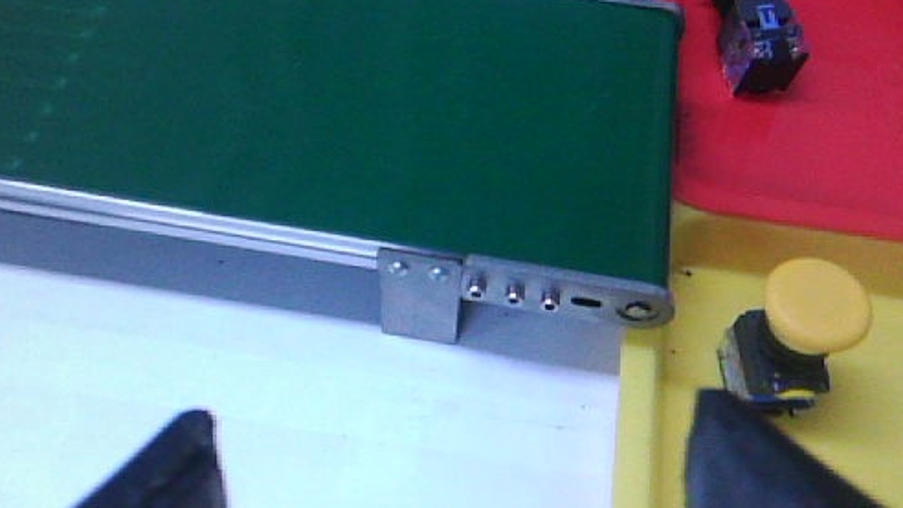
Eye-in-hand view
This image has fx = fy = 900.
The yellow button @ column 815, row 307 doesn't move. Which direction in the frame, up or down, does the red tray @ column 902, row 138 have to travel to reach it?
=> Down
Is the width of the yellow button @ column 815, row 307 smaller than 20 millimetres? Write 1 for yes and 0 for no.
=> 0
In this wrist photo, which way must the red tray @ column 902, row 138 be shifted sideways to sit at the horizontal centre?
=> Left
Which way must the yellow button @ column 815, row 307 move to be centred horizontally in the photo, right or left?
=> Left
